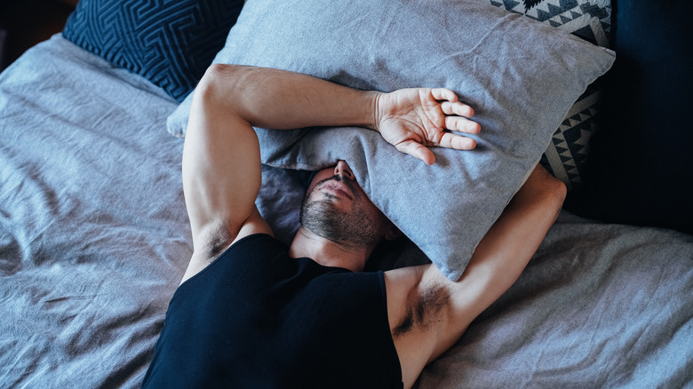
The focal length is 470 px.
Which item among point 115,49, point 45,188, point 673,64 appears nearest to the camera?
point 673,64

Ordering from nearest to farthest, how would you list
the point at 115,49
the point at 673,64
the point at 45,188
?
the point at 673,64
the point at 45,188
the point at 115,49

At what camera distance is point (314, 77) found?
103cm

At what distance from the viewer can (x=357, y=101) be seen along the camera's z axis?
1020mm

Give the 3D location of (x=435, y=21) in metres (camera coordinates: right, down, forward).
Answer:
(0.18, -0.35, 0.95)

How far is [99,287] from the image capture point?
3.36 feet

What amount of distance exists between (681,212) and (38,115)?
163 cm

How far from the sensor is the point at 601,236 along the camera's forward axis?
41.6 inches

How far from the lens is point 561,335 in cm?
94

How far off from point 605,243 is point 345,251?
0.57 metres

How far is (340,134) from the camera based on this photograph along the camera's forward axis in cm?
104

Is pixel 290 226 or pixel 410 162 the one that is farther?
pixel 290 226

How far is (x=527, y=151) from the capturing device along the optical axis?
905 mm

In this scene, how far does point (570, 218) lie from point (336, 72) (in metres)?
0.64

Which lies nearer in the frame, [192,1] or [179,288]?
[179,288]

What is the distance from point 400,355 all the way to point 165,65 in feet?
3.33

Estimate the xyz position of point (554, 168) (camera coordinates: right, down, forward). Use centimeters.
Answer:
(48, -6, 109)

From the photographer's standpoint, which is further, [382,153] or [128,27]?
[128,27]

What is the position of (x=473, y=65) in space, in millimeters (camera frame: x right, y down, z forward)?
(245, -250, 916)

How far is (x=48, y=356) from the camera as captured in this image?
3.07 ft

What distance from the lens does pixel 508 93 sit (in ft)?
2.93

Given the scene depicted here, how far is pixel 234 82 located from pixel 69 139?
1.86 feet

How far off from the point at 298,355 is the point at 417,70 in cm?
59
